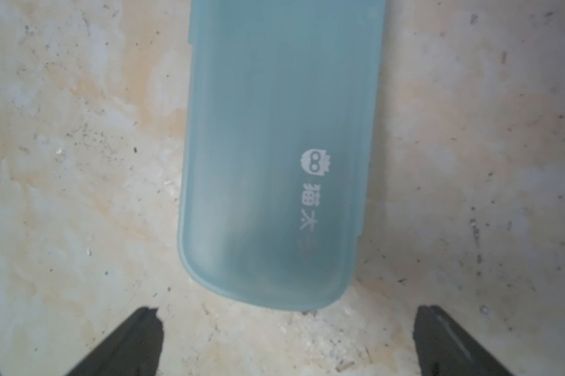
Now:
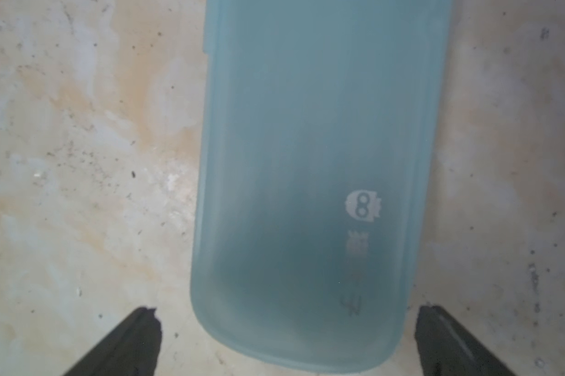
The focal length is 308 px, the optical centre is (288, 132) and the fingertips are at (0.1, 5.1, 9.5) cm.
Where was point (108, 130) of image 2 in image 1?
[116, 114]
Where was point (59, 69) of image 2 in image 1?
[78, 64]
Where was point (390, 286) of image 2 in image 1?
[340, 232]
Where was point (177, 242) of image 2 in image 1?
[170, 207]
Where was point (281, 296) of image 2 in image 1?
[254, 249]
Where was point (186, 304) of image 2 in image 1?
[177, 261]
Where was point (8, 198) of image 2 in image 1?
[34, 173]
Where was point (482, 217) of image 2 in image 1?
[427, 178]
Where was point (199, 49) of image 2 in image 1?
[189, 43]
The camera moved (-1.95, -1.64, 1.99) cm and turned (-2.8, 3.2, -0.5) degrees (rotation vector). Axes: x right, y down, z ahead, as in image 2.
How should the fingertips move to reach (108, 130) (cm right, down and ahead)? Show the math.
Match in image 1: (116, 114)
Lens distortion: small
Corrected for the turn = (116, 114) rotated by (2.8, -3.2, 0.5) degrees = (92, 96)
Disparity in y = 96 - 130 = -34 px
Pixels from centre = 96 - 132 = -36 px
Depth = (focal length × move down - pixels from centre × move ahead) / disparity = (308 × (-1.64) - (-36) × 1.99) / (-34) = (-505.12 - (-71.64)) / (-34) = -433.48 / (-34) = 12.7 cm
Right of the camera = (x - centre x) × depth / focal length = (108 - 288) × 12.7 / 308 = -7.4 cm
Down from the camera = (y - centre y) × depth / focal length = (130 - 132) × 12.7 / 308 = -0.1 cm
Offset = (right, down, depth) - fingertips = (-7.4, -0.1, 12.7) - (0.1, 5.1, 9.5) = (-7.5, -5.2, 3.2) cm
Between the fingers? no
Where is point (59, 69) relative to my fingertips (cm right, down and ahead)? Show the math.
Match in image 1: (78, 64)
Lens distortion: small
Corrected for the turn = (78, 64) rotated by (2.8, -3.2, 0.5) degrees = (50, 43)
Disparity in y = 43 - 69 = -26 px
Pixels from centre = 43 - 132 = -89 px
Depth = (focal length × move down - pixels from centre × move ahead) / disparity = (308 × (-1.64) - (-89) × 1.99) / (-26) = (-505.12 - (-177.11)) / (-26) = -328.01 / (-26) = 12.6 cm
Right of the camera ≈ -9.4 cm
Down from the camera ≈ -2.4 cm
Offset = (right, down, depth) - fingertips = (-9.4, -2.4, 12.6) - (0.1, 5.1, 9.5) = (-9.5, -7.5, 3.1) cm
Between the fingers? no
